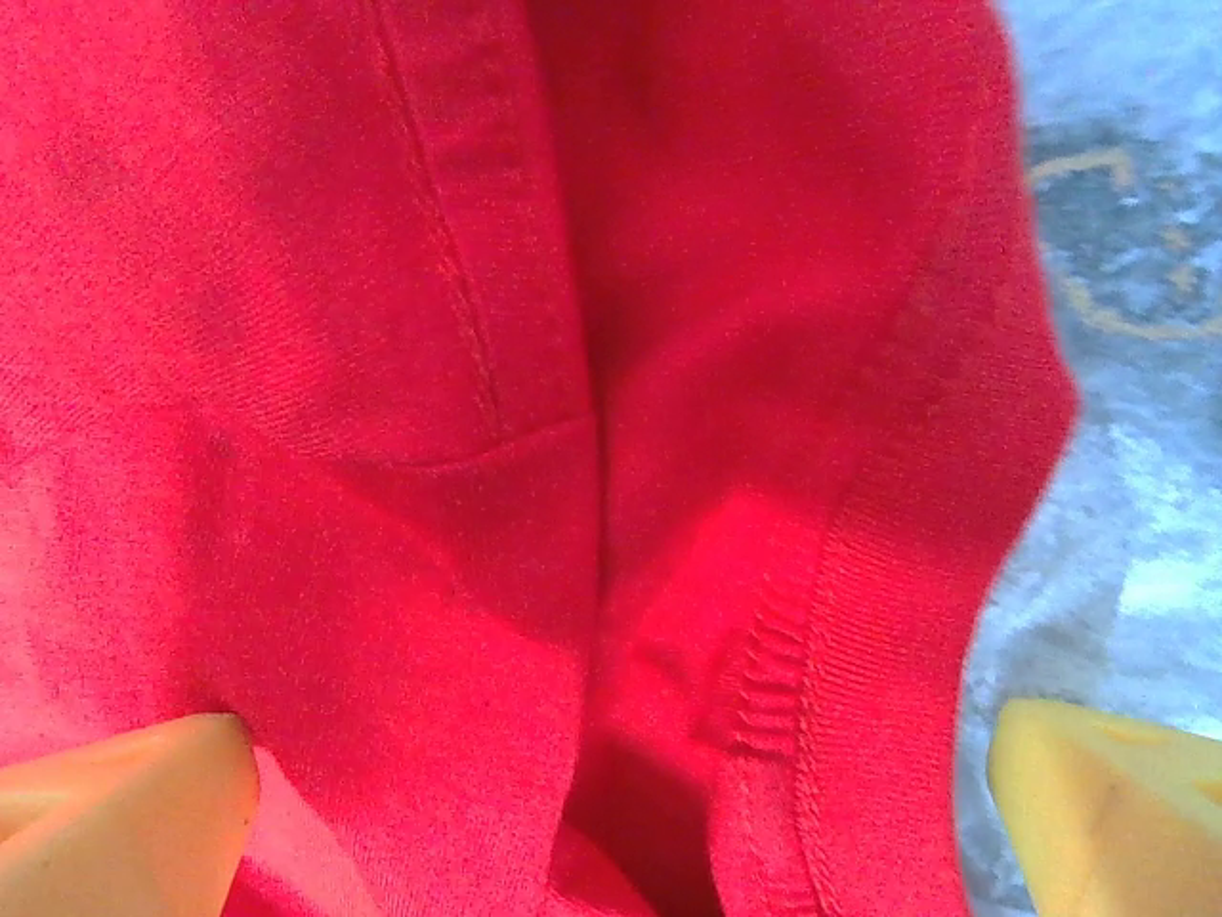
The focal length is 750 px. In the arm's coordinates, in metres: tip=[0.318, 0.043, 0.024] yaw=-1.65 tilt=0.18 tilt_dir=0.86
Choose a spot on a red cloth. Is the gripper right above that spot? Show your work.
Red cloth: at (537, 402)
Where the gripper would land: (625, 725)
Gap right in the image: about -0.010 m
Gap up in the image: about 0.041 m
Image right, in the arm's axes = (cos(yaw), sin(yaw)) = (cos(-1.65), sin(-1.65)) = (-0.079, -0.997)
Image up, in the arm's axes = (-sin(yaw), cos(yaw)) = (0.997, -0.079)
Move = gap right * image right + gap up * image up = -0.010 * (-0.079, -0.997) + 0.041 * (0.997, -0.079) = (0.042, 0.007) m
Goal = tip + move = (0.318, 0.043) + (0.042, 0.007) = (0.360, 0.050) m
Distance to move = sqrt(0.042^2 + 0.007^2) = 0.043 m
Lined up (within 0.02 m)? 0.043 >= 0.02, so no
